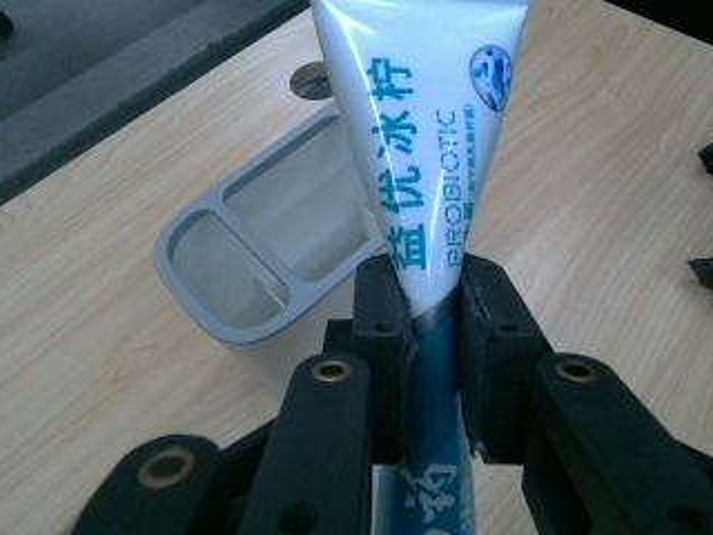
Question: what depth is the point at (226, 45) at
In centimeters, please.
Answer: 142.2 centimeters

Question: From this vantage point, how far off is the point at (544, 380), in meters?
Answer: 0.069 meters

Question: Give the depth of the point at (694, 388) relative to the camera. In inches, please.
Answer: 10.4 inches

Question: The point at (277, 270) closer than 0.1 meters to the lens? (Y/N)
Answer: N

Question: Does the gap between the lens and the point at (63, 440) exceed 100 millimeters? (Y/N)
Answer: Y

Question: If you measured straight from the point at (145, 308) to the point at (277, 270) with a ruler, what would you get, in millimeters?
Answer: 163 millimeters

